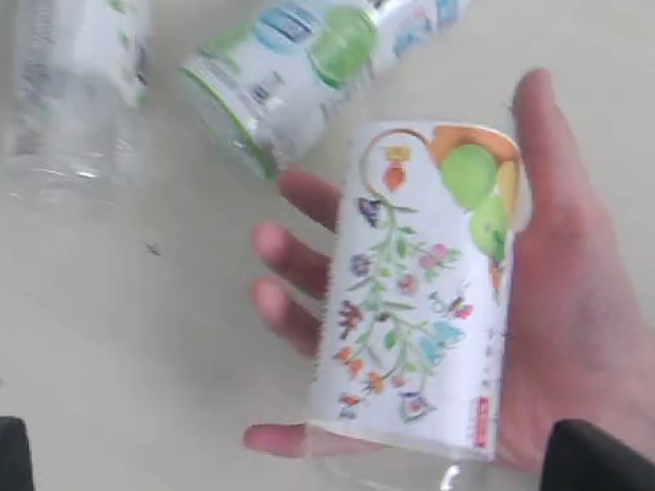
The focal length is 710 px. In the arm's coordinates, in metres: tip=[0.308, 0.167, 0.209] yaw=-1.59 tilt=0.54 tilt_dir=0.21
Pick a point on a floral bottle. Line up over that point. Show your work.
Floral bottle: pixel (412, 301)
Where the gripper would land: (318, 432)
Error right in the image ≈ 0.027 m
Error up in the image ≈ 0.038 m
Image right, in the arm's axes = (cos(yaw), sin(yaw)) = (cos(-1.59), sin(-1.59)) = (-0.019, -1.000)
Image up, in the arm's axes = (-sin(yaw), cos(yaw)) = (1.000, -0.019)
Move = error right × image right + error up × image up = 0.027 × (-0.019, -1.000) + 0.038 × (1.000, -0.019) = (0.037, -0.028) m
Goal = tip + move = (0.308, 0.167) + (0.037, -0.028) = (0.345, 0.139) m
Length of the move = √(0.037² + (-0.028)²) = 0.046 m
Lined up to begin with (within 0.02 m)? 0.046 ≥ 0.02, so no
